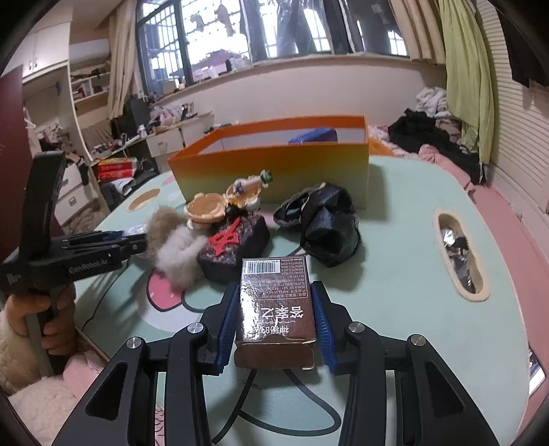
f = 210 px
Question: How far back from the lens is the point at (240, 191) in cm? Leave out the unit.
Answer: 17.4

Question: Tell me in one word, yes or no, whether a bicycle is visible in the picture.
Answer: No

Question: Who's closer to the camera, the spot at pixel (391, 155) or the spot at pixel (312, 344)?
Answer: spot at pixel (312, 344)

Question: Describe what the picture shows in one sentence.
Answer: A black gripper reaches toward a brown item with a barcode label on a patterned table that also holds a black bundle, a fluffy grey object and a large orange box, in a room with windows and hanging clothes.

